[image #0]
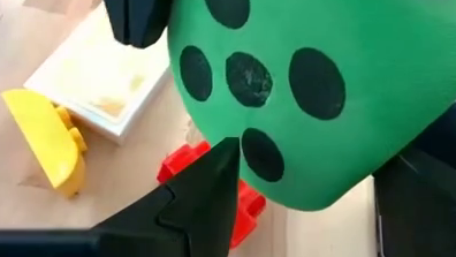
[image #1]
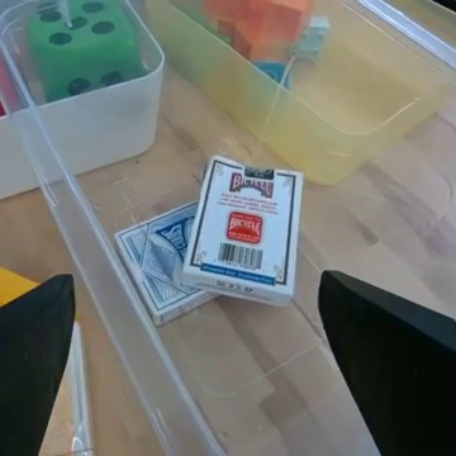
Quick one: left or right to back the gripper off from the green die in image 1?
Right

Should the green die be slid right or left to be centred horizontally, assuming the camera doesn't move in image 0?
Left

